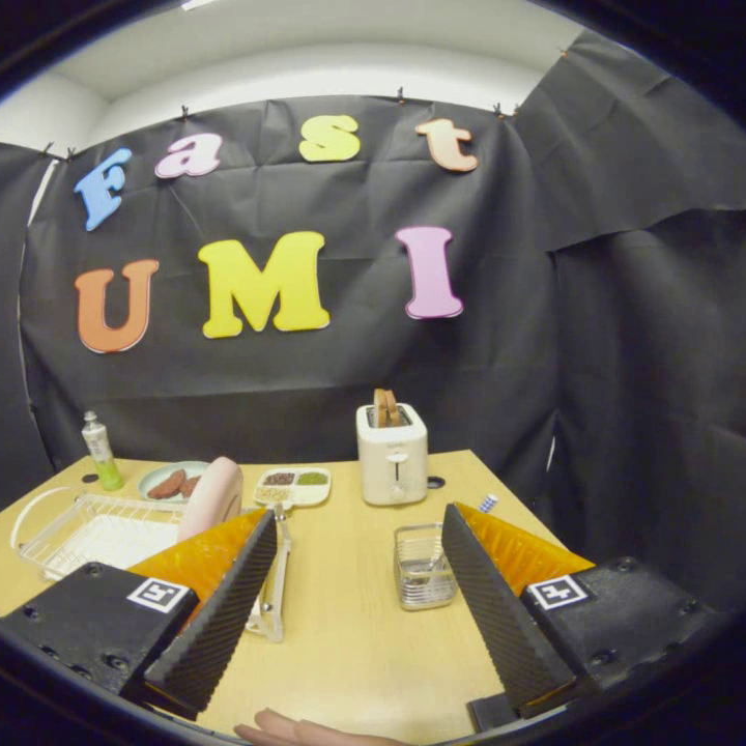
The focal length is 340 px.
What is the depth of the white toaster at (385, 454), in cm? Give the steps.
Actual size ≈ 12.0 cm
Edges: (359, 456), (427, 452)
Size in the image = √((427 - 359)² + (456 - 452)²) = 68 px
Depth = focal length × actual size / size in the image = 340 × 12.0 / 68 = 60.0 cm
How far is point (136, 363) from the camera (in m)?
0.797
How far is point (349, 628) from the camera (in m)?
0.285
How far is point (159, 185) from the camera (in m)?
0.713
